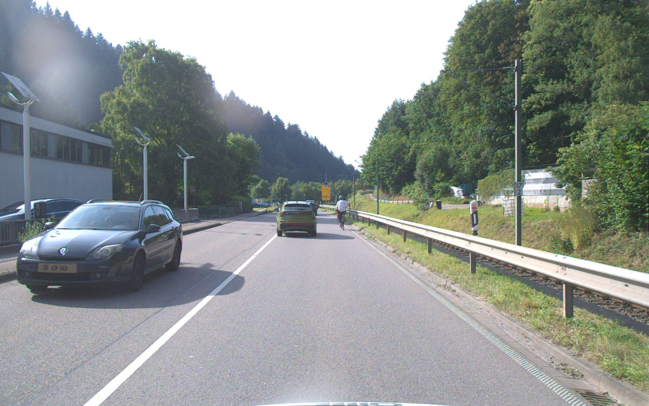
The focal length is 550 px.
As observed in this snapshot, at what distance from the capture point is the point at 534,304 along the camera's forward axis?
736 cm

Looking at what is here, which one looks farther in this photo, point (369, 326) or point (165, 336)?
point (369, 326)

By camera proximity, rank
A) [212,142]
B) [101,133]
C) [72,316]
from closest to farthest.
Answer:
[72,316] < [101,133] < [212,142]

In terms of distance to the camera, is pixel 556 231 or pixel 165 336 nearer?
pixel 165 336

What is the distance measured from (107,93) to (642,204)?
4704cm

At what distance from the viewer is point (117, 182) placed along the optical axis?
48505 millimetres

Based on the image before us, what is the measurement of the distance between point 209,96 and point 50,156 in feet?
71.8

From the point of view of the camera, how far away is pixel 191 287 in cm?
966

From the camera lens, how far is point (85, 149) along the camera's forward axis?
1529 inches

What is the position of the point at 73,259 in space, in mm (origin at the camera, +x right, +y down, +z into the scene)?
(-4278, 952, 9118)

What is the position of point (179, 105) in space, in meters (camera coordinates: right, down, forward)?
(-13.37, -7.98, 48.62)

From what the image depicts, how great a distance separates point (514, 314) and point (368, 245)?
12.1 metres

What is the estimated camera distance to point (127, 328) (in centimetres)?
650

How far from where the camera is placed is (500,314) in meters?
7.38

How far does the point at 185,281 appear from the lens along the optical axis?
10.5 meters

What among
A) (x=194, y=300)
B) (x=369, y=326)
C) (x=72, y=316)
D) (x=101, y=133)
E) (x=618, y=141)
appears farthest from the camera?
(x=101, y=133)

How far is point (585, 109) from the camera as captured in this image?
68.3 metres

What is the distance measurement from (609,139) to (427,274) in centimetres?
1332

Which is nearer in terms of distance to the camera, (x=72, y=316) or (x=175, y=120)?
(x=72, y=316)

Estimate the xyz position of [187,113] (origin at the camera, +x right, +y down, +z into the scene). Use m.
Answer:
(-12.99, -7.44, 49.62)

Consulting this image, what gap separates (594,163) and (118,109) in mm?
41504

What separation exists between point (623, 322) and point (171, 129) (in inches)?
1856

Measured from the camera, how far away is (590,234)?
22.2 metres
